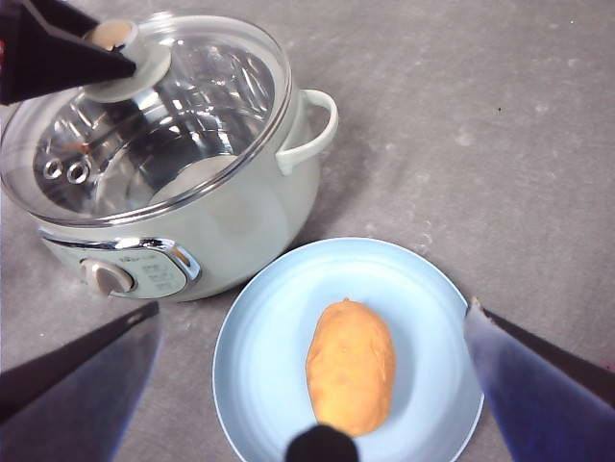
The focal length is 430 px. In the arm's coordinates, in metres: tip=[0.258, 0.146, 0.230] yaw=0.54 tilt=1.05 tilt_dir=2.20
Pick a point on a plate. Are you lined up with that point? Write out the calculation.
Plate: at (259, 346)
Going straight down, the gripper lands at: (354, 459)
Gap right in the image ≈ -0.073 m
Gap up in the image ≈ 0.082 m
Image right, in the arm's axes = (cos(yaw), sin(yaw)) = (cos(0.54), sin(0.54)) = (0.858, 0.514)
Image up, in the arm's axes = (-sin(yaw), cos(yaw)) = (-0.514, 0.858)
Move = gap right × image right + gap up × image up = -0.073 × (0.858, 0.514) + 0.082 × (-0.514, 0.858) = (-0.105, 0.033) m
Goal = tip + move = (0.258, 0.146) + (-0.105, 0.033) = (0.153, 0.179) m
Length of the move = √((-0.105)² + 0.033²) = 0.110 m
Lined up (within 0.02 m)? 0.110 ≥ 0.02, so no
